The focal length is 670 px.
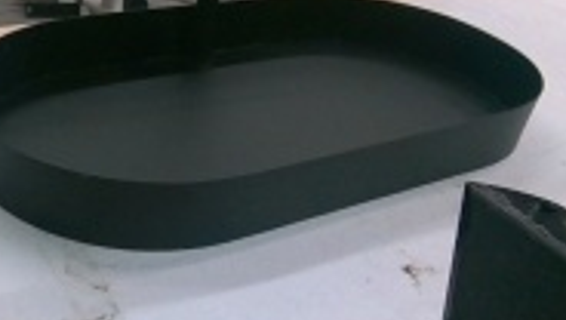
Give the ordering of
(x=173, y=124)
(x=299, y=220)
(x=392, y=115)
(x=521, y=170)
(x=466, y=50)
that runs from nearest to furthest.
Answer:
(x=299, y=220) < (x=173, y=124) < (x=521, y=170) < (x=392, y=115) < (x=466, y=50)

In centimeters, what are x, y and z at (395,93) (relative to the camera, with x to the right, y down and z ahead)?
(6.1, -3.7, 40.3)

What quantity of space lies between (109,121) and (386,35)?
0.657 ft

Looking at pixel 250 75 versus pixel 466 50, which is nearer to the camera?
pixel 250 75

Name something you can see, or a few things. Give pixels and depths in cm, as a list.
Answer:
- tray [247, 112]: 35.2 cm

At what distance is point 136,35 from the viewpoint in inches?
14.13

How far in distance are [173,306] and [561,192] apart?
20.8 centimetres

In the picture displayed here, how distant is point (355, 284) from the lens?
25.3 cm

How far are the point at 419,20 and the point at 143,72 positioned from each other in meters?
0.18

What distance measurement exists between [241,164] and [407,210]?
0.247ft

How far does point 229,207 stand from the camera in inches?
9.82

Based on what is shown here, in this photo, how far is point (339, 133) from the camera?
350 millimetres

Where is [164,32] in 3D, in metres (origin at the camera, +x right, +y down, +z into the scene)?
(-0.066, -0.070, 0.369)

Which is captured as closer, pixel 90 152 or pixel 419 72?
pixel 90 152

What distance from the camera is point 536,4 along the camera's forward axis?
643mm

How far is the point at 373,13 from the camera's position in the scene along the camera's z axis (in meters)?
0.44

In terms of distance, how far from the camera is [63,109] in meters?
0.32

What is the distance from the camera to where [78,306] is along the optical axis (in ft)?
0.70
